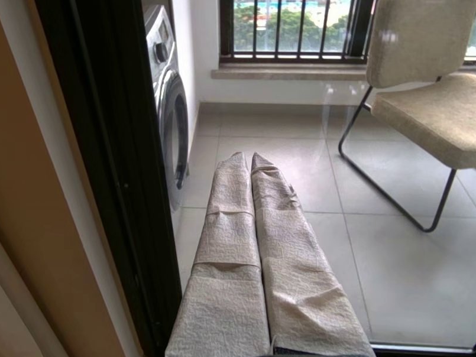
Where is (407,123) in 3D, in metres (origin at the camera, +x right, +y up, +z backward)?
(0.664, 0.214, -1.553)

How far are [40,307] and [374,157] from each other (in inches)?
65.29

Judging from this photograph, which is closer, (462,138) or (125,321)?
(125,321)

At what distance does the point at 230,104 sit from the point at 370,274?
1222mm

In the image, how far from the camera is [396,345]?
119.2cm

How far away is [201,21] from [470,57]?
1.407m

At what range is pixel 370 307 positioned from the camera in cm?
135.3

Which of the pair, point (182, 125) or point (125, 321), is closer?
point (125, 321)

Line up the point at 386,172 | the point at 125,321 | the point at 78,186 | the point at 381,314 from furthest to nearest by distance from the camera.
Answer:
the point at 386,172 → the point at 381,314 → the point at 125,321 → the point at 78,186

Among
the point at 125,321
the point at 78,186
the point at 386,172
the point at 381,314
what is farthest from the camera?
the point at 386,172

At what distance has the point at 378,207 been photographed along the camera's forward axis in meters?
1.714

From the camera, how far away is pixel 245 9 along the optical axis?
79.25 inches

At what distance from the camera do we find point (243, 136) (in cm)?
207.1

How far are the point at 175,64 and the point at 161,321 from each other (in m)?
0.820

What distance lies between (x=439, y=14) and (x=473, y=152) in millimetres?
628

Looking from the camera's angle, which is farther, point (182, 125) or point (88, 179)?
point (182, 125)

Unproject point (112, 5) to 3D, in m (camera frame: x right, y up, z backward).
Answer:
(-0.178, 0.247, -0.547)

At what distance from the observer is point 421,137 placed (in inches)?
58.69

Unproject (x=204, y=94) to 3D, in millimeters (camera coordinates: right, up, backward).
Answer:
(-188, 468, -2182)

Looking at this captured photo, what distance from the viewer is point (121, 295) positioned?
0.853 meters

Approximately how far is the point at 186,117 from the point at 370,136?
3.486 feet

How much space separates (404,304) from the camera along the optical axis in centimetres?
136.0

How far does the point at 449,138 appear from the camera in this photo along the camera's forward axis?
4.646ft
